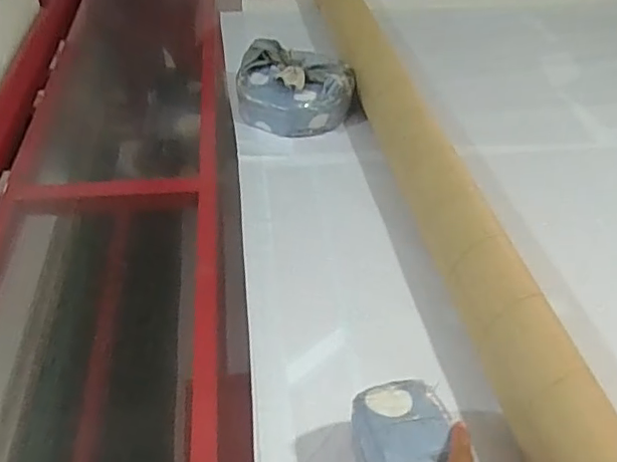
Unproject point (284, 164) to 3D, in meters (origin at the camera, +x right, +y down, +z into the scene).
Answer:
(-0.043, -0.123, 1.030)

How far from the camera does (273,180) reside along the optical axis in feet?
3.256

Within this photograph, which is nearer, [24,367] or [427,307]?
[427,307]

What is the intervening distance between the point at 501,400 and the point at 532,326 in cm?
9.0

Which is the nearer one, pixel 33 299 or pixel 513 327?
pixel 513 327

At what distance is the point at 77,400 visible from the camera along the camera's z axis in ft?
3.454

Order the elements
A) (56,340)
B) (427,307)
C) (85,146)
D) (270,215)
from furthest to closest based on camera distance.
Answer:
(85,146)
(56,340)
(270,215)
(427,307)

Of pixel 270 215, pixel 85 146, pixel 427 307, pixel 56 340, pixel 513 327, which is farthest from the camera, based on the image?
pixel 85 146

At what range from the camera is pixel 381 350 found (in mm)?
751

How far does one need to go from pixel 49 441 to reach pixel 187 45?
1.425 metres

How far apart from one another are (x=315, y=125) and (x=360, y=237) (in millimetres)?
296

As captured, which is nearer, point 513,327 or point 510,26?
point 513,327

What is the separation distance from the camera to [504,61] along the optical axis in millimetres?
1380

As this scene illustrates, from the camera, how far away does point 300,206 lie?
0.952 metres

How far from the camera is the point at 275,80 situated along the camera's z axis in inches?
43.87

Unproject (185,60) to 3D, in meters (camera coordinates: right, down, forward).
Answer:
(-0.438, -0.606, 1.996)

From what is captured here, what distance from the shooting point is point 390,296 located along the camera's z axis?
32.24 inches

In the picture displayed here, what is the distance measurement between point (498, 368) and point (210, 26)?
1.238 meters

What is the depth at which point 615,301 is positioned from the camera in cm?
82.1

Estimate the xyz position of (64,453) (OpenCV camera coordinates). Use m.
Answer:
(-0.436, 0.398, 1.003)

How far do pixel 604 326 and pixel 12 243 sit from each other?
901mm

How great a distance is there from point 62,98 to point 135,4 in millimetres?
709

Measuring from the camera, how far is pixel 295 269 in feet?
2.809
